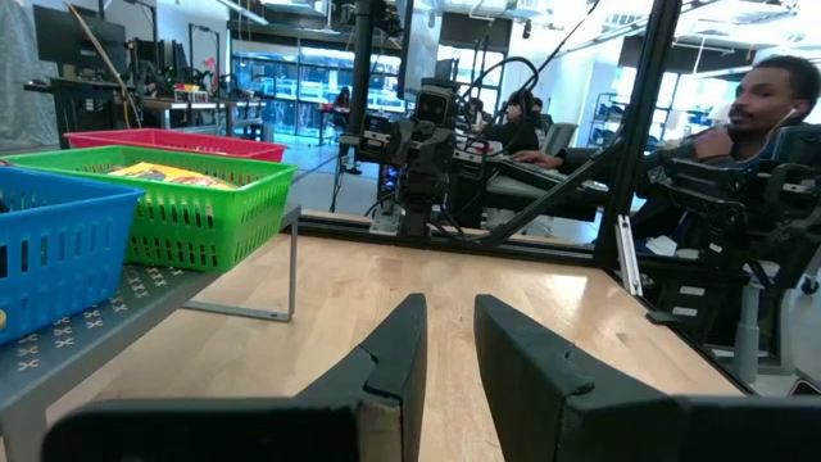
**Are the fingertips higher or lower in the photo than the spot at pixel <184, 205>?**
lower

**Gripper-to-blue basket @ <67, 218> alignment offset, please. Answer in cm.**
left 15.9 centimetres and up 0.2 centimetres

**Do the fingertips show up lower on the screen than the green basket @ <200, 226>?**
yes

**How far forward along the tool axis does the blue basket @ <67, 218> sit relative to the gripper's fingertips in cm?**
about 7.0 centimetres

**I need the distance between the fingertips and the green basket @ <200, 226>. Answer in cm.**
about 20.0 centimetres

